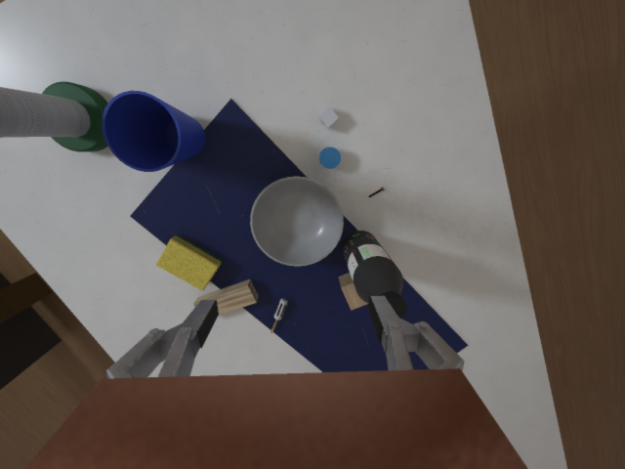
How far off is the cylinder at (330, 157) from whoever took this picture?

It's roughly 39.9 centimeters from the lens.

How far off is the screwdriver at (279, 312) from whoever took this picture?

It's roughly 48.5 centimeters from the lens.

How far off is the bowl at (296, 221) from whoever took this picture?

It's roughly 44.4 centimeters from the lens.

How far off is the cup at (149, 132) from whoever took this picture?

It's roughly 36.2 centimeters from the lens.

